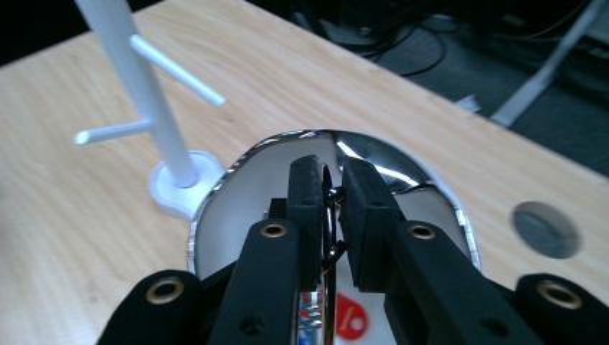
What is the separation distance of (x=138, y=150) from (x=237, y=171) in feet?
0.586

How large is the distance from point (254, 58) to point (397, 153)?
291mm

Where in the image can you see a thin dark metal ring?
(331, 216)

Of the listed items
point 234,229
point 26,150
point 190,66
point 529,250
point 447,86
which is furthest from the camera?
point 447,86

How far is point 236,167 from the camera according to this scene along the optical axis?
0.541 feet

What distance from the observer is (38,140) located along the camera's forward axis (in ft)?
1.000

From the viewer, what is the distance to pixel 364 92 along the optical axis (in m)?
0.339

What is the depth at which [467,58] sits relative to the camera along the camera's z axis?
1.439m

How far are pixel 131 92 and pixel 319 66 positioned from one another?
0.235 m

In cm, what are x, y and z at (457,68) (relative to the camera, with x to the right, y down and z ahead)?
(69.2, -46.8, 140.0)

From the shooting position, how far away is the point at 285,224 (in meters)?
0.074

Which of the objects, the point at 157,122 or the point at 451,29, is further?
the point at 451,29

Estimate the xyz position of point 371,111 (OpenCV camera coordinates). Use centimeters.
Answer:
(6.9, -6.3, 32.2)

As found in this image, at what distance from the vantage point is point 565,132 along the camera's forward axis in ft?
3.851

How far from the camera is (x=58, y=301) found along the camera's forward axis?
215 millimetres

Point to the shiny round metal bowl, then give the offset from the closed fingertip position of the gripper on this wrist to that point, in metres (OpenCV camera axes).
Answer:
(401, 168), offset (0.033, -0.008, 0.021)

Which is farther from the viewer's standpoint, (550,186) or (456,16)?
(456,16)

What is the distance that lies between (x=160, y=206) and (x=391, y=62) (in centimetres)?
139.3

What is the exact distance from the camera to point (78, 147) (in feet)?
0.978
